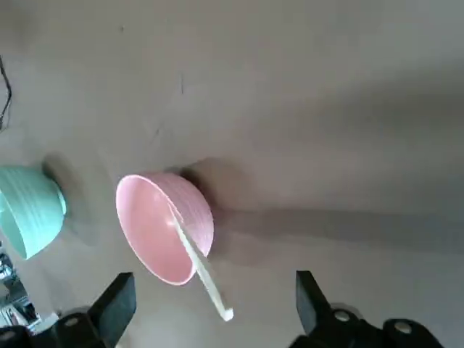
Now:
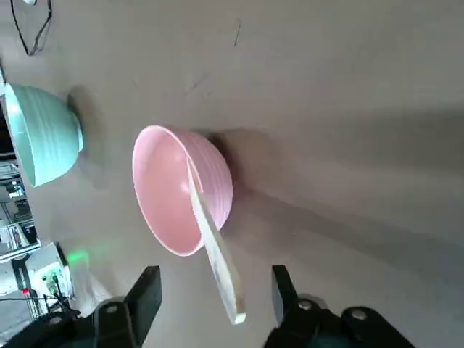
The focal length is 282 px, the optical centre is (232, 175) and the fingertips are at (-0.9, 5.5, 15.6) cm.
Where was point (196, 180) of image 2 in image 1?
[176, 214]
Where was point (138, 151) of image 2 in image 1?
[120, 201]
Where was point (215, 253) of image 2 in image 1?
[202, 271]
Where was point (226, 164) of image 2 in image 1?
[200, 193]
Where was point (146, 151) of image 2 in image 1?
[127, 199]
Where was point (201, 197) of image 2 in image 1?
[183, 228]
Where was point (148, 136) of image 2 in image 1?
[126, 186]
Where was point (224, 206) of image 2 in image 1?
[206, 230]
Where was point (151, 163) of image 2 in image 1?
[134, 209]
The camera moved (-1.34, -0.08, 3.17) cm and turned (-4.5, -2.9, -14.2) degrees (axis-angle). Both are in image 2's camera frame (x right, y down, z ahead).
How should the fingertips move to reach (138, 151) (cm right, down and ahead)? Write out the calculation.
In image 1: (120, 201)
Lens distortion: small
Without the rotation = (120, 201) rotated by (4.5, 2.9, 14.2) degrees = (136, 153)
Shift in x = 136 - 138 = -2 px, too small to triangulate
Estimated depth ≈ 27.7 cm
Right of the camera = (x - centre x) × depth / focal length = (138 - 232) × 27.7 / 282 = -9.2 cm
Down from the camera = (y - centre y) × depth / focal length = (151 - 175) × 27.7 / 282 = -2.4 cm
Offset = (right, down, depth) - fingertips = (-9.2, -2.4, 27.7) - (-0.9, 5.5, 15.6) = (-8.3, -7.9, 12.1) cm
Would the fingertips close on that exact spot? no
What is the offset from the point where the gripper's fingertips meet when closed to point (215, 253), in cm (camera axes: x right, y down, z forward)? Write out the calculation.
In image 1: (202, 271)
Lens distortion: small
Without the rotation = (202, 271) rotated by (4.5, 2.9, 14.2) degrees = (197, 238)
Shift in x = 197 - 215 = -18 px
Pixels from centre = 197 - 232 = -35 px
Depth = (focal length × move right - pixels from centre × move ahead) / shift = (282 × (-1.34) - (-35) × 3.17) / (-18) = (-377.88 - (-110.95)) / (-18) = -266.93 / (-18) = 14.8 cm
Right of the camera = (x - centre x) × depth / focal length = (215 - 232) × 14.8 / 282 = -0.9 cm
Down from the camera = (y - centre y) × depth / focal length = (253 - 175) × 14.8 / 282 = 4.1 cm
Offset = (right, down, depth) - fingertips = (-0.9, 4.1, 14.8) - (-0.9, 5.5, 15.6) = (0.0, -1.4, -0.8) cm
Would the fingertips close on that exact spot? maybe
